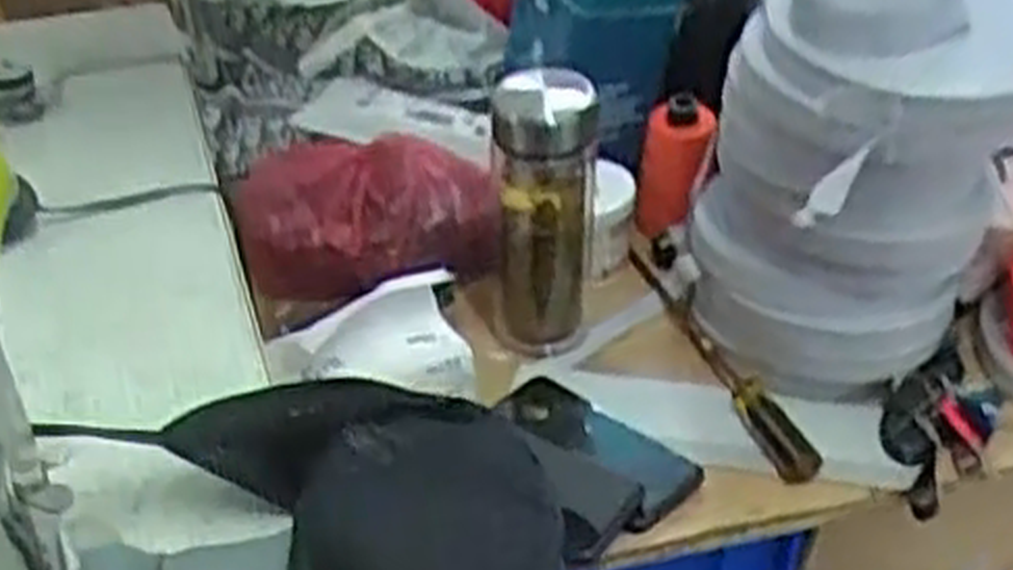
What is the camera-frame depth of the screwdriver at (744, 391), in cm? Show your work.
Opposite edges: (628, 255), (811, 480)
Real size across the view ≈ 23.2 cm
Size in pixels = √((811 - 628)² + (480 - 255)²) = 290 px
Focal length ≈ 1320 px
Distance from the camera = focal length × real size / size in pixels = 1320 × 23.2 / 290 = 105.6 cm
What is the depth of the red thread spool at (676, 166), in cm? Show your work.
Opposite edges: (690, 95), (649, 240)
Real size across the view ≈ 13.2 cm
Size in pixels = √((690 - 649)² + (240 - 95)²) = 151 px
Distance from the camera = focal length × real size / size in pixels = 1320 × 13.2 / 151 = 115.4 cm
